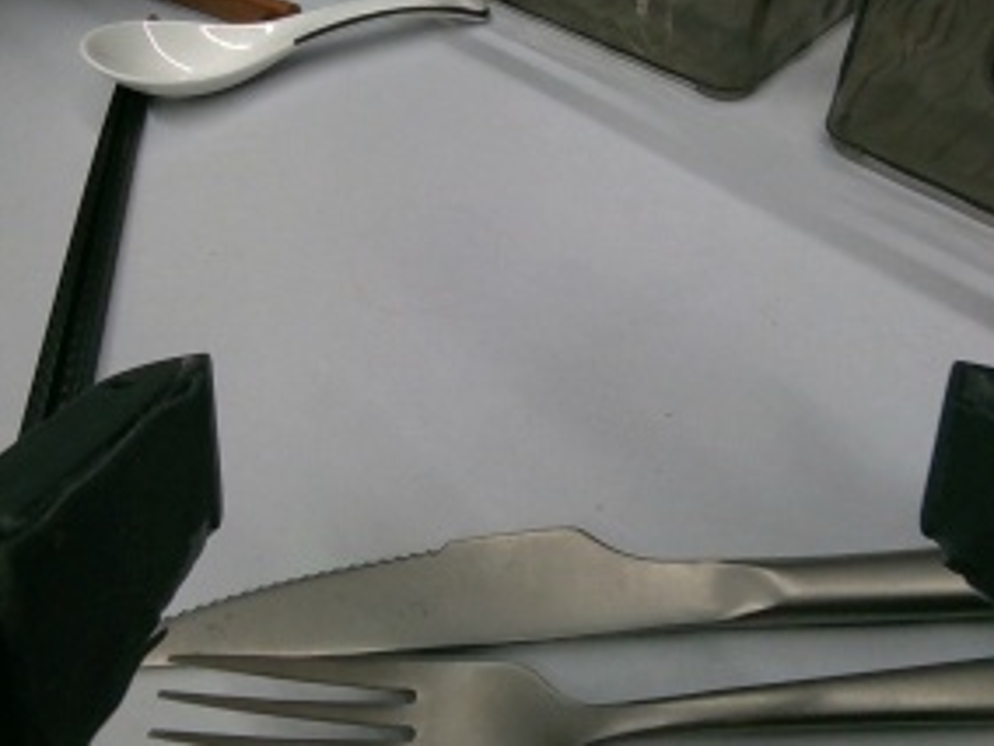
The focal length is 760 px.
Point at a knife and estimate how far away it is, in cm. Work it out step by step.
Location: (537, 583)
Endpoints: (564, 529), (570, 633)
Apparent size = sqrt((570 - 564)**2 + (633 - 529)**2) = 104 px
Real size ~ 1.9 cm
Depth = focal length * real size / apparent size = 760 * 1.9 / 104 = 13.9 cm
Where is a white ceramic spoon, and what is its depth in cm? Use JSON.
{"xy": [169, 57], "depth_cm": 25.6}
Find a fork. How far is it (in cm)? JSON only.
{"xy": [460, 702], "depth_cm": 12.7}
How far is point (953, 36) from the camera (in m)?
0.165
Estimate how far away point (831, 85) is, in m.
0.223
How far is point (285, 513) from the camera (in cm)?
15.5
